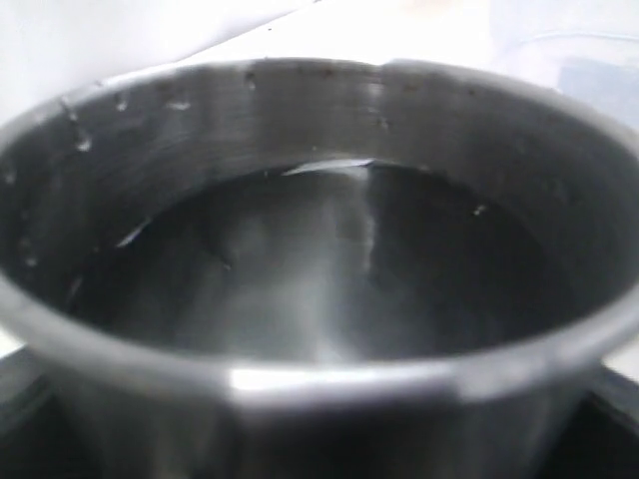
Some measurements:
### If I'm looking through this camera, how far away is point (70,55), in meters? Tell me briefly.
Maybe 0.459 m.

### what depth is point (47,85) at
Measure in meters. Answer in a sentence.
Its depth is about 0.449 m.

### Let me know the depth of point (152,18). Measure in meters. Tell me briefly.
About 0.524 m from the camera.

### How far does point (70,55) sit from point (94,26), in meters? Answer in a sentence.
I get 0.038 m.

### how far is it point (15,95) to point (76,54)
Measure in meters. Tell me briefly.
Roughly 0.069 m in a straight line.

